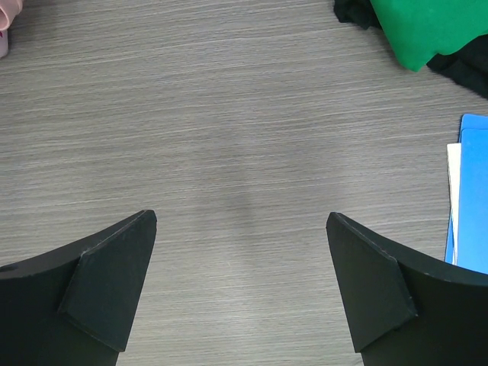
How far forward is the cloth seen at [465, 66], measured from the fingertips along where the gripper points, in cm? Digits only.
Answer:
20.4
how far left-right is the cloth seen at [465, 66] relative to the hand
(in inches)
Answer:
9.0 to the right
